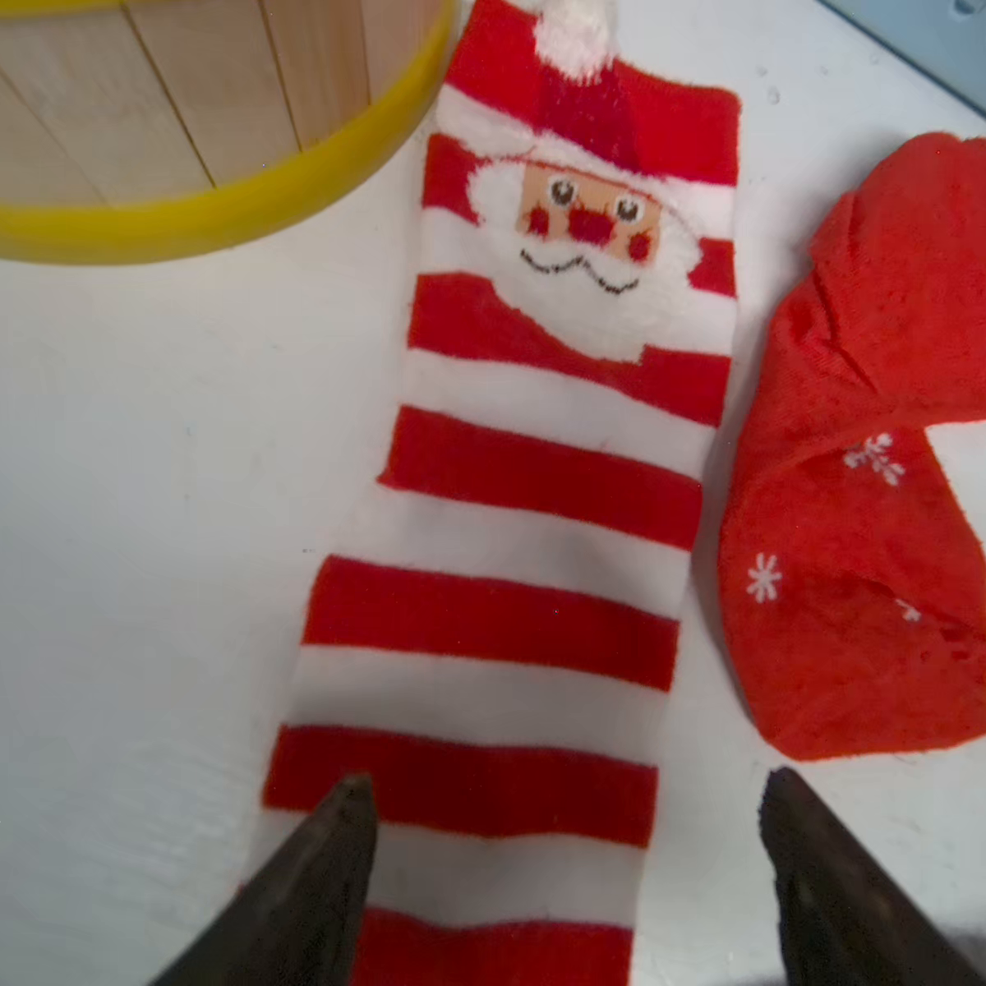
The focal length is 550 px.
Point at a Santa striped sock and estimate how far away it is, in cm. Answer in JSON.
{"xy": [544, 477], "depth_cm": 12.1}
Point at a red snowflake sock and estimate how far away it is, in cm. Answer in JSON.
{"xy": [870, 529], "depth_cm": 13.8}
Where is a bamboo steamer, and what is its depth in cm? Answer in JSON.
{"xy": [119, 129], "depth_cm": 8.7}
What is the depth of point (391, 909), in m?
0.104
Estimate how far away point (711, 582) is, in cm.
13.6
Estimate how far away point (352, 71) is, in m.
0.106
